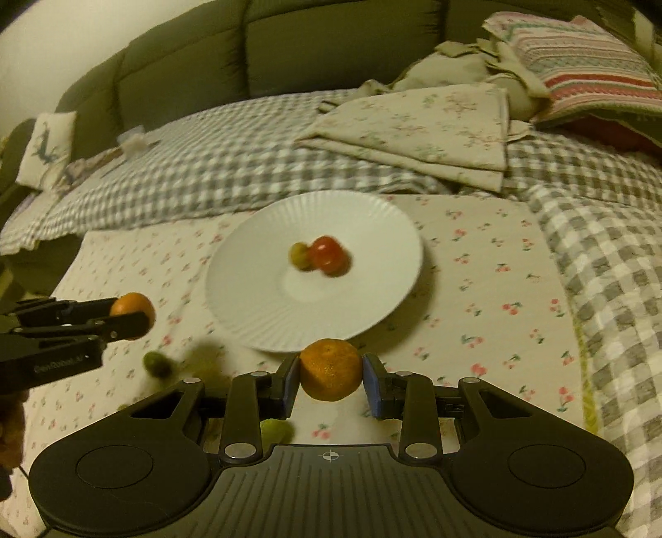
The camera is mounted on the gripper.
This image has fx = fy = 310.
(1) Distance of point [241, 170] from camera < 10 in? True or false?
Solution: false
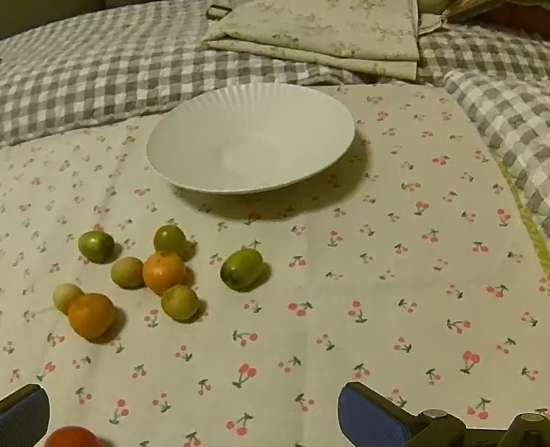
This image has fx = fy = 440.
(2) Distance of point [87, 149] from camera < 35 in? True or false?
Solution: true
